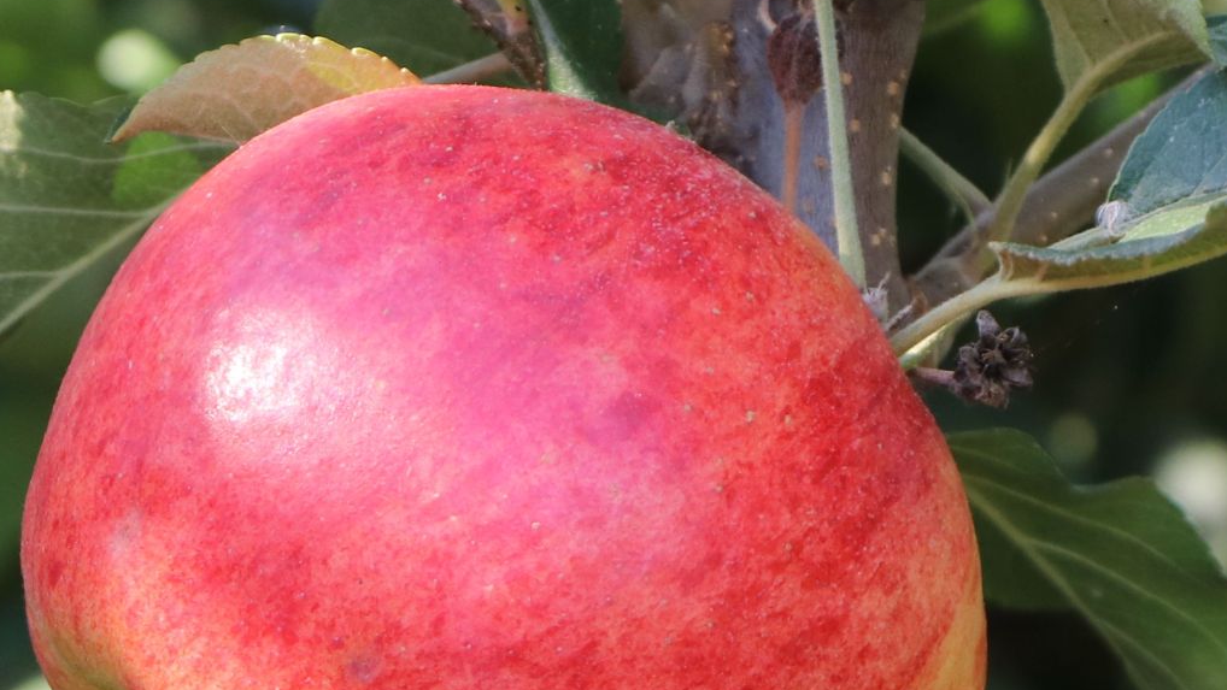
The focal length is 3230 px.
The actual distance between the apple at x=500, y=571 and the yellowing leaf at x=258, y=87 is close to 2.4 inches.
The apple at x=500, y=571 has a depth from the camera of 9.4 inches.
